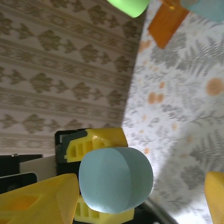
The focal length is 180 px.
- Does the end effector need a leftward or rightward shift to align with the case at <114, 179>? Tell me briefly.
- Should be left.
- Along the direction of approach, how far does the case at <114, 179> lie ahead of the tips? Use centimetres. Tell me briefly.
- About 1.2 centimeters, forward only.
